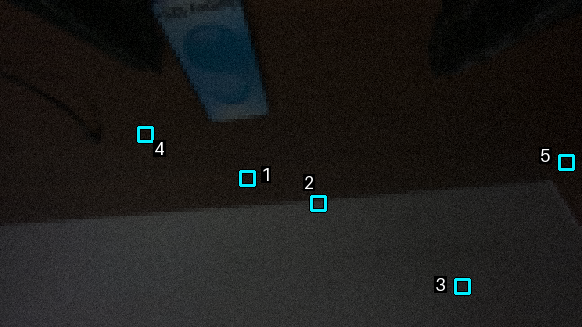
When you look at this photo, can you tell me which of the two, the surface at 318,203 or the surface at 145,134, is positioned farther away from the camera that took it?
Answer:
The surface at 318,203
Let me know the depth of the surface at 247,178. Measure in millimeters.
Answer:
Around 520 mm
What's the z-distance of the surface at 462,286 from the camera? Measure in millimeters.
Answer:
Around 535 mm
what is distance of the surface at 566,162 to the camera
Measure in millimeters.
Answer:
Around 571 mm
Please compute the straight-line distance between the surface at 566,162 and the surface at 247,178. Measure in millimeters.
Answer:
Around 616 mm
